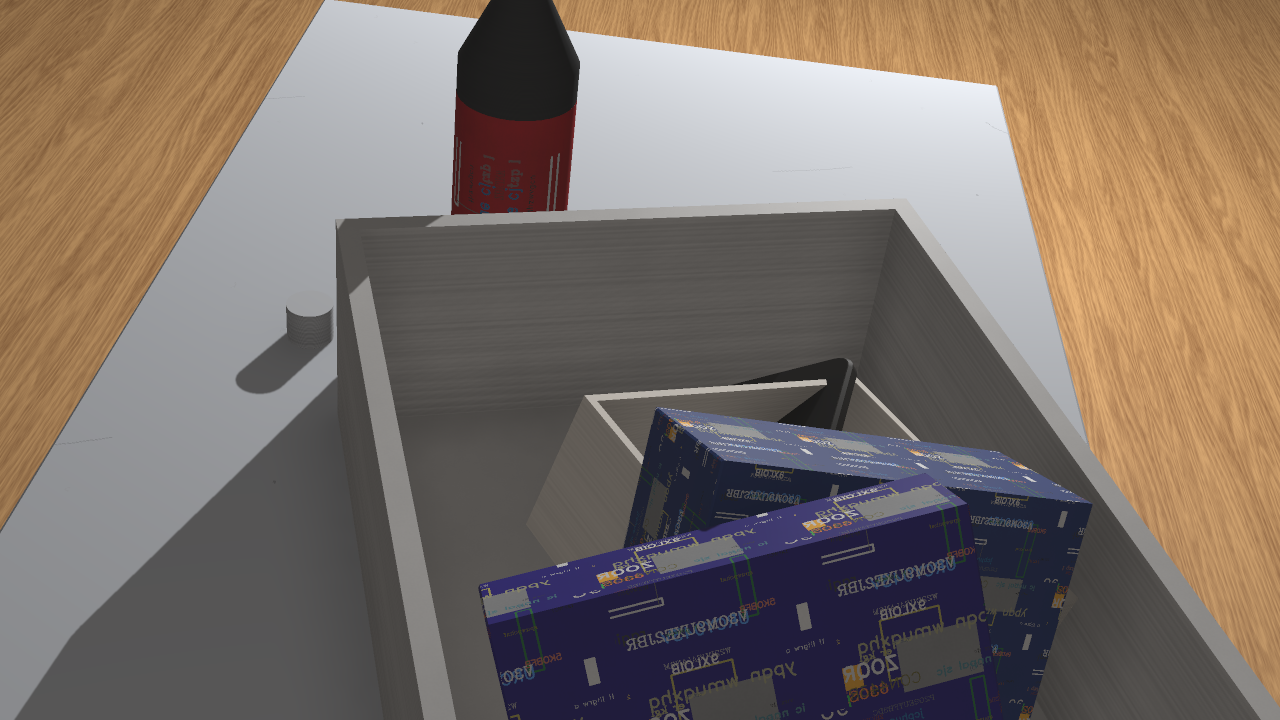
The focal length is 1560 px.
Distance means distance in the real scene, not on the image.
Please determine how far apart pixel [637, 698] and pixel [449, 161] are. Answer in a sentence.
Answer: Pixel [449, 161] lies at a distance from pixel [637, 698] of about 0.622 meters.
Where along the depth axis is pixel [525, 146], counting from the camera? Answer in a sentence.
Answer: The image puts pixel [525, 146] at a depth of 0.861 meters.
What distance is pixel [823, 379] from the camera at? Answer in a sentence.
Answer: Pixel [823, 379] lies at roughly 0.734 meters from the camera.
